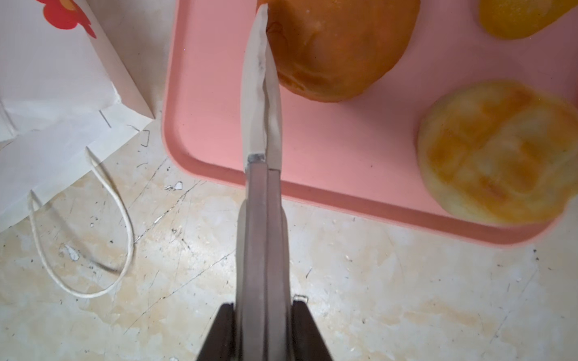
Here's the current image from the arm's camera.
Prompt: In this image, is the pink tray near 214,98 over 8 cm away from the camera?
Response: yes

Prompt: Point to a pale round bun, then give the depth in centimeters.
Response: 503,152, 15.1 cm

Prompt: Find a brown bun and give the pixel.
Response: 339,14

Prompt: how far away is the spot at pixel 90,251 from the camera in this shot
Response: Roughly 22.3 cm.

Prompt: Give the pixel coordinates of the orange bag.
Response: I can't spot any orange bag.

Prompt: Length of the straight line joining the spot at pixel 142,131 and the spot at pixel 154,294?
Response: Around 13.0 cm, point to point.

